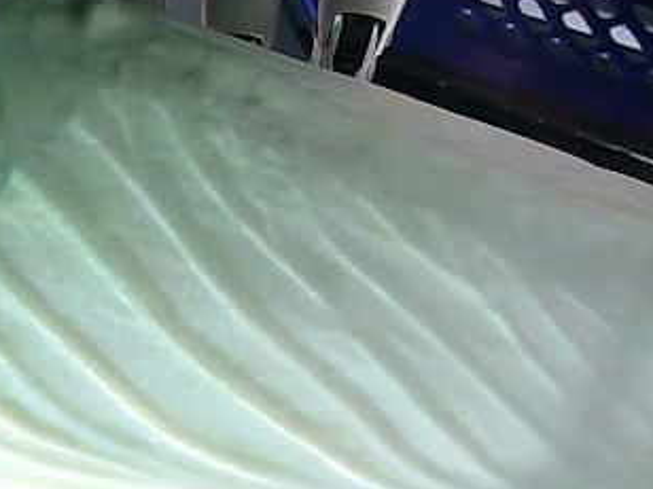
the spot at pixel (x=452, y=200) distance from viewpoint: 0.107 m
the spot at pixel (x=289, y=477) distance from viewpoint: 0.095 m
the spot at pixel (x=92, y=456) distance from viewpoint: 0.089 m
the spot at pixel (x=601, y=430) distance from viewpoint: 0.108 m
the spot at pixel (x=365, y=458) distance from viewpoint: 0.096 m
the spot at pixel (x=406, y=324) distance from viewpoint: 0.100 m
